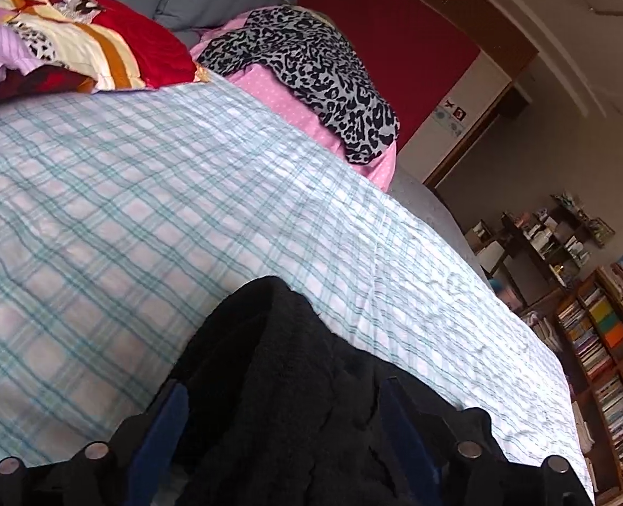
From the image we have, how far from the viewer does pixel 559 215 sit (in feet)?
9.447

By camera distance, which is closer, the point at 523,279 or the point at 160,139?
the point at 160,139

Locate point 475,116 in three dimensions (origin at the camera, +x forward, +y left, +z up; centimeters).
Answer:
(355.9, -205.7, 175.5)

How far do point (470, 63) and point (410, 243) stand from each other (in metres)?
3.486

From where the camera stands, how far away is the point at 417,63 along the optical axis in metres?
3.018

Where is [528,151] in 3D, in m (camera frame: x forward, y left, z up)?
(3.822, -3.075, 1.526)

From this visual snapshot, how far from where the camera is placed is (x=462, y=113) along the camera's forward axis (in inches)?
140.00

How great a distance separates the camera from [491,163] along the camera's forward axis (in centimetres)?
441.8

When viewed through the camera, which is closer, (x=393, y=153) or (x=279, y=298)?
(x=279, y=298)

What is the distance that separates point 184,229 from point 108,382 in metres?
0.160

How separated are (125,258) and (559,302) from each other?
3115 millimetres

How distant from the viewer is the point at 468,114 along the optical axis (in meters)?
3.546

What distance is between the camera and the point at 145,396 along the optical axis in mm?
159

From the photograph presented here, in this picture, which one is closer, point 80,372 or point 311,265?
point 80,372

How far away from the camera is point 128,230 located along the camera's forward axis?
0.236m

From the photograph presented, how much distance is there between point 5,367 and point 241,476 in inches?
5.28

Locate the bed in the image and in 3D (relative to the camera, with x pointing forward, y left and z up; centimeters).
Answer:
[82, 242], at (19.7, 16.2, 1.2)

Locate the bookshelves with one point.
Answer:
(622, 371)

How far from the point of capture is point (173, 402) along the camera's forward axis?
0.086 meters
